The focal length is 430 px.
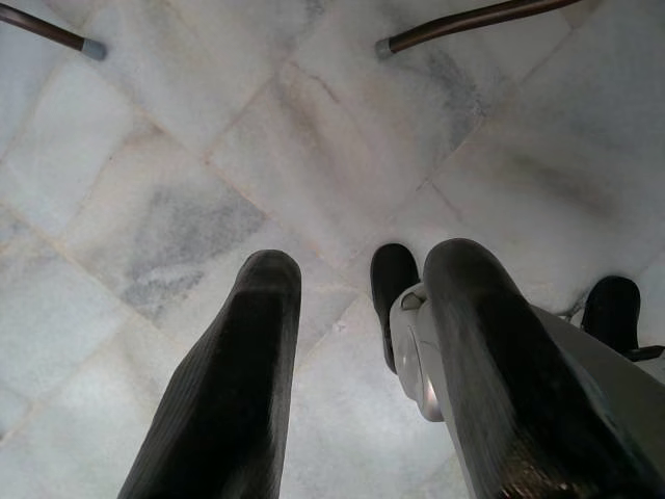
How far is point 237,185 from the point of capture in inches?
25.58

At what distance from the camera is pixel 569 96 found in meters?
0.620

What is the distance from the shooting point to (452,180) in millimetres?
633

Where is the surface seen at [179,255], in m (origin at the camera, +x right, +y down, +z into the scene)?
(-0.246, 0.010, 0.661)

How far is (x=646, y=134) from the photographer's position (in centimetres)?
61.8

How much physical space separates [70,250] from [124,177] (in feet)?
0.483

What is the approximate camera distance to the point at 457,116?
2.064 ft

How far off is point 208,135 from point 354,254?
0.289 m

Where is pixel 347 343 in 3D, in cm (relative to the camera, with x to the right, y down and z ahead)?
(1.7, 14.5, 65.1)

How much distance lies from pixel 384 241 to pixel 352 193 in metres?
0.087

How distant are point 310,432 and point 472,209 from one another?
42.5 centimetres

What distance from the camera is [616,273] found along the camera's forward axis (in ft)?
2.062

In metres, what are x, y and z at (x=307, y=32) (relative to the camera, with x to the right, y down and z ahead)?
(-0.044, -0.326, 0.636)

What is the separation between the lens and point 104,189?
662 mm

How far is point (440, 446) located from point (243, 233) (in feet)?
1.466

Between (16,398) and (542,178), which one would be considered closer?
(542,178)

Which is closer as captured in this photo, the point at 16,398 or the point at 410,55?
the point at 410,55

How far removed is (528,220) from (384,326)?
26.6 cm

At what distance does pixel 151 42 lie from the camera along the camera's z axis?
64.7cm

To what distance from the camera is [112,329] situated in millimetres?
674
